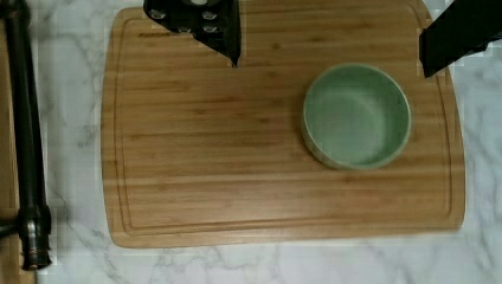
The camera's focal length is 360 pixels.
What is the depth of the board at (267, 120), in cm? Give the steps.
True size ≈ 42.7 cm
Edges: (102, 129), (457, 110)
Apparent size = √((457 - 102)² + (129 - 110)²) = 356 px
Distance = focal length · true size / apparent size = 360 · 42.7 / 356 = 43.2 cm
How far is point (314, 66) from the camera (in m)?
0.452
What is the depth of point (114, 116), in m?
0.424
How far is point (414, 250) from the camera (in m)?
0.423
